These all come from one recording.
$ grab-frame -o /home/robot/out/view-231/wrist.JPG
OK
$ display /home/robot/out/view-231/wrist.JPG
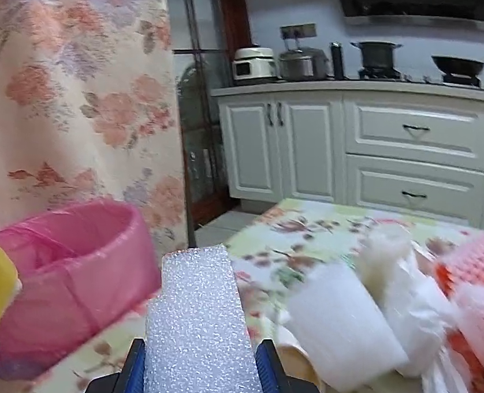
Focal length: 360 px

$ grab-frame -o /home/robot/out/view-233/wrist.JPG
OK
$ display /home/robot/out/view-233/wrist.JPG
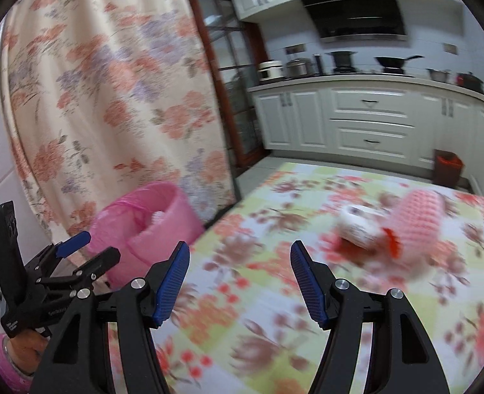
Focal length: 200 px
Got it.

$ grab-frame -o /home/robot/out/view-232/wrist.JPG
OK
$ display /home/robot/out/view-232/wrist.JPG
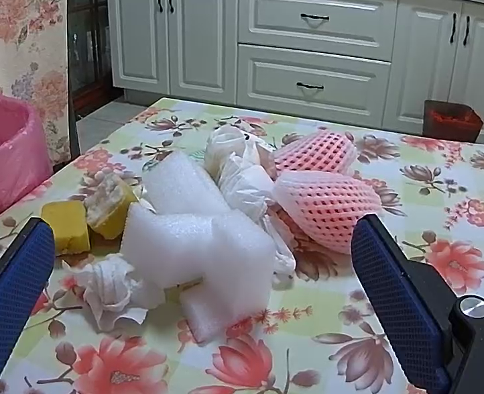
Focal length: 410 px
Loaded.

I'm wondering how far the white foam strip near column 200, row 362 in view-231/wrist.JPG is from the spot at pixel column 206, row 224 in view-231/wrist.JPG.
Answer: 211.9 cm.
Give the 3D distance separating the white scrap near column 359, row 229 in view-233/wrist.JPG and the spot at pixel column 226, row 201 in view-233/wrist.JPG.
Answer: 60.1 cm.
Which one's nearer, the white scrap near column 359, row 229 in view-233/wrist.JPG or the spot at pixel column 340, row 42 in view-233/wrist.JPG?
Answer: The white scrap near column 359, row 229 in view-233/wrist.JPG.
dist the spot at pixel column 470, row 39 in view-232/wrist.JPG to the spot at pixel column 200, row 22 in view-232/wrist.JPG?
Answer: 129.5 cm.
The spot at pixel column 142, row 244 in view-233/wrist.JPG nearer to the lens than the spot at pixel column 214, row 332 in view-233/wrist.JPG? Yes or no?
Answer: No.
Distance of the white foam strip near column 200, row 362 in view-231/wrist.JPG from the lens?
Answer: 10.2 cm.
